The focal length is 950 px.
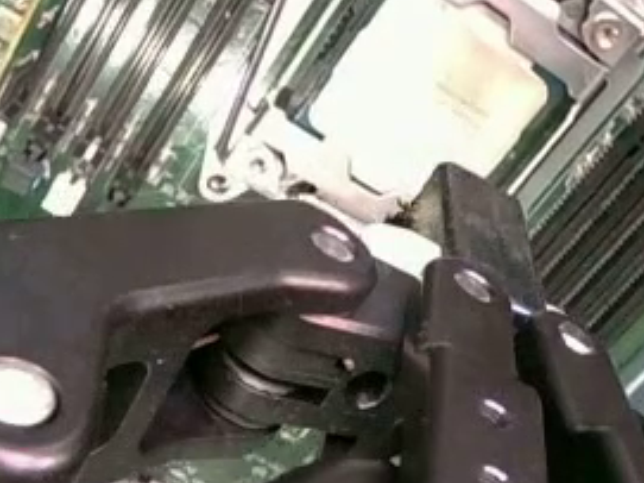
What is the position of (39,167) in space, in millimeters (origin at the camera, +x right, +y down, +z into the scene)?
(-62, -16, 215)

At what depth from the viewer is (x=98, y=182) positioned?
22.1 centimetres

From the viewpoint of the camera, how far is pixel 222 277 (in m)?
0.10

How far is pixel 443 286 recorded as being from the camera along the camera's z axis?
0.380ft

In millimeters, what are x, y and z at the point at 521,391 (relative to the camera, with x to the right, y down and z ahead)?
(21, 16, 98)

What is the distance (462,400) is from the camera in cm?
9.1

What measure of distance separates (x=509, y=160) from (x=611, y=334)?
0.06 meters

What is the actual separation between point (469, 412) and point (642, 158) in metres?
0.15

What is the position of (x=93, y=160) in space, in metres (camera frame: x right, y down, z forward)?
(-0.052, -0.018, 0.221)

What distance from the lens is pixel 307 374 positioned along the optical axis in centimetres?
11.0

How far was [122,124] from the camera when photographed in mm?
222

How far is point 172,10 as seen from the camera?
20.9cm

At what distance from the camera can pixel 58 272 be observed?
8.6 centimetres

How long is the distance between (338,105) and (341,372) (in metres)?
0.11

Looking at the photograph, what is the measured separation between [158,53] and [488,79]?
0.07 metres

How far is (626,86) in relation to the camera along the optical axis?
0.21m
